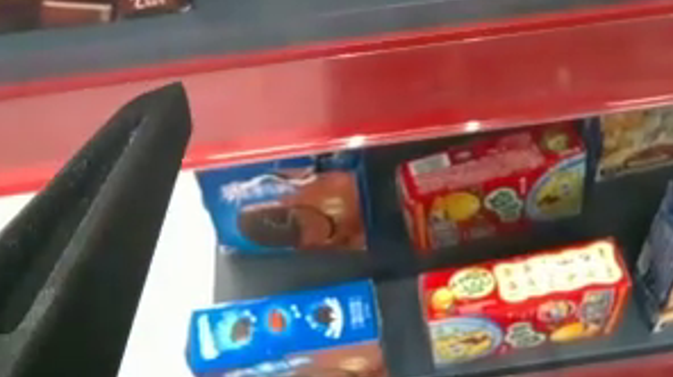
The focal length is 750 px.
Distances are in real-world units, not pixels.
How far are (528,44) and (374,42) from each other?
0.164 ft

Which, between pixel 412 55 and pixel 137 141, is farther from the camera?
pixel 412 55

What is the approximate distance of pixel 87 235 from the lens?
9.5cm

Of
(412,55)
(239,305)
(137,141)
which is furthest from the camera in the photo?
(239,305)

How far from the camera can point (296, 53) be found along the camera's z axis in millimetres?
239

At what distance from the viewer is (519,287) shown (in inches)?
19.67

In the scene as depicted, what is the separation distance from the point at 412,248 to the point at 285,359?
0.516 feet

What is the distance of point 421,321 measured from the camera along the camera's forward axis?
1.885 ft

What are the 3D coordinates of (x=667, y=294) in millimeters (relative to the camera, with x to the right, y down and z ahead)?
(233, 74, 501)

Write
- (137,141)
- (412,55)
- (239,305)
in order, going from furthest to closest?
1. (239,305)
2. (412,55)
3. (137,141)

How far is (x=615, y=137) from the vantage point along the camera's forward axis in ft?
1.900

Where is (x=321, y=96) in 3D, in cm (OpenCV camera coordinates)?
(-0.4, -3.1, 24.6)

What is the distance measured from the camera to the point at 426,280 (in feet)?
1.689

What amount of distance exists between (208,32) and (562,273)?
0.341 metres

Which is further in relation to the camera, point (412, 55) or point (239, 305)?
point (239, 305)

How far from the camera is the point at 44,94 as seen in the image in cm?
24.6

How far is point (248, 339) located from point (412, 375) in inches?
4.98

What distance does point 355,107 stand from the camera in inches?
9.79

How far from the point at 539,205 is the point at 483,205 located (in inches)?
1.94

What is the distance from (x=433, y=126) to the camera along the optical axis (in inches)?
9.98

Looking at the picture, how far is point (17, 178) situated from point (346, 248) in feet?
1.228

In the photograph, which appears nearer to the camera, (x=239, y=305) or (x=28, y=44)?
(x=28, y=44)

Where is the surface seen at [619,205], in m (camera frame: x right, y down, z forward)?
(0.240, 0.014, 0.605)
